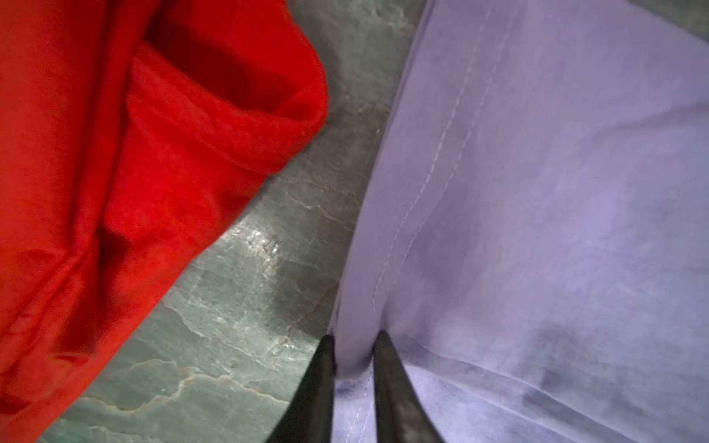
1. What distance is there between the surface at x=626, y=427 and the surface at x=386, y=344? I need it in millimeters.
97 mm
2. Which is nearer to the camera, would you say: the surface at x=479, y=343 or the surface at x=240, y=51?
the surface at x=240, y=51
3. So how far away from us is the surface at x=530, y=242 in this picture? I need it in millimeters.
84 mm
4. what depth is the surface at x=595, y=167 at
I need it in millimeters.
77 mm
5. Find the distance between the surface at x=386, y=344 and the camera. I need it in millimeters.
85 mm
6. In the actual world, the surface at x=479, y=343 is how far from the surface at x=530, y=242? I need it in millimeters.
40 mm
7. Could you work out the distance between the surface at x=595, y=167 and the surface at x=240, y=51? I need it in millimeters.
109 mm
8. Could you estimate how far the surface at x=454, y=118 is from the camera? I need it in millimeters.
78 mm
